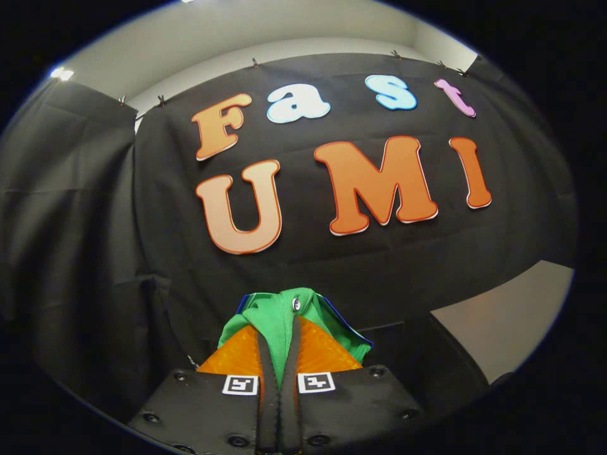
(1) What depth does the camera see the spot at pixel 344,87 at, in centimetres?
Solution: 64
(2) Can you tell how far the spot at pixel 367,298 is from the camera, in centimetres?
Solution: 62
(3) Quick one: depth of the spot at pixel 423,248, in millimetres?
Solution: 590
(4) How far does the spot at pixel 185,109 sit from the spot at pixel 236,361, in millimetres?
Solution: 1167
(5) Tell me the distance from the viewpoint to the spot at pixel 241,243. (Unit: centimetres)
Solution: 69
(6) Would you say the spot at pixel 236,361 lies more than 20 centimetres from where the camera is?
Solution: No
